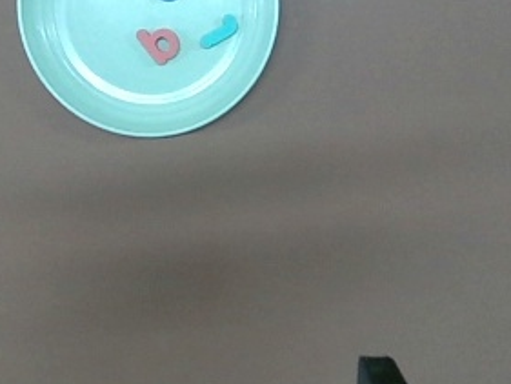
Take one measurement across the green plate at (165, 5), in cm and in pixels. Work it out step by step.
Actual span ~ 19.5 cm
Endpoints: (19, 5), (277, 5)
Span in pixels = 277 - 19 = 258 px
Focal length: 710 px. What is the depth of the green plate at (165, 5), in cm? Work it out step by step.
Distance from the camera = focal length * actual span / span in pixels = 710 * 19.5 / 258 = 53.7 cm
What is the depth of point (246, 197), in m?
0.57
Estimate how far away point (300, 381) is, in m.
0.59
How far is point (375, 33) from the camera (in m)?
0.55
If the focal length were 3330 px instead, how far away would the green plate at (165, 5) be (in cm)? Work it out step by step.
Distance from the camera = focal length * actual span / span in pixels = 3330 * 19.5 / 258 = 251.7 cm
